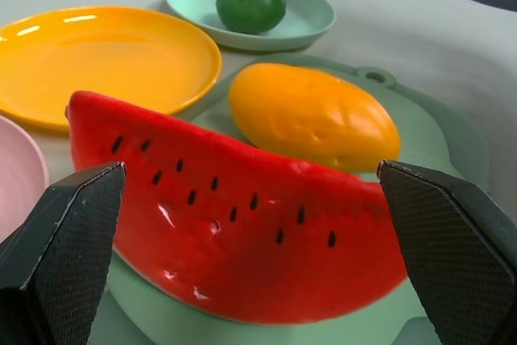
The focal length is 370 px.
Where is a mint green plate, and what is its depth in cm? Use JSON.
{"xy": [308, 19], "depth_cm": 43.3}
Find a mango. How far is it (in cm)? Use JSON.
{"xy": [304, 113], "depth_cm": 21.7}
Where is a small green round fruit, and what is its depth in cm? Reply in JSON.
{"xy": [251, 7], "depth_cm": 36.7}
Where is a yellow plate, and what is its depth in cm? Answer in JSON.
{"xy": [150, 60], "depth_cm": 34.2}
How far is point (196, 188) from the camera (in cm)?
14.1
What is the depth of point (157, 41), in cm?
36.8
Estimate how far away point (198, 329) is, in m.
0.16
